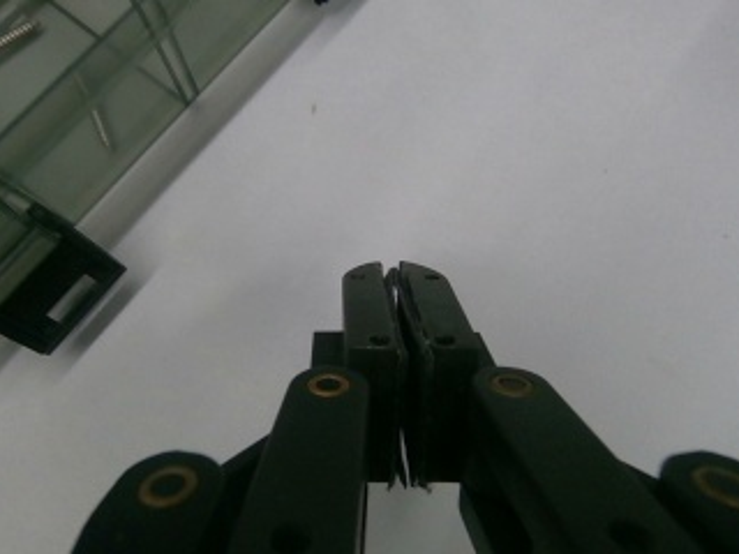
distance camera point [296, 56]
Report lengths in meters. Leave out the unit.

0.142

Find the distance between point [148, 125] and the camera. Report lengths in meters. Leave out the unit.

0.124

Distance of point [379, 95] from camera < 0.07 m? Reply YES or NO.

NO

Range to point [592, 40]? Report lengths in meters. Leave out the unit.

0.150

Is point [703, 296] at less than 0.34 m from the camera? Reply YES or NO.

YES

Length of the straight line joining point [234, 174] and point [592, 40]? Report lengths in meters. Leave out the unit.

0.111

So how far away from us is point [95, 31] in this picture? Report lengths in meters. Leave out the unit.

0.135

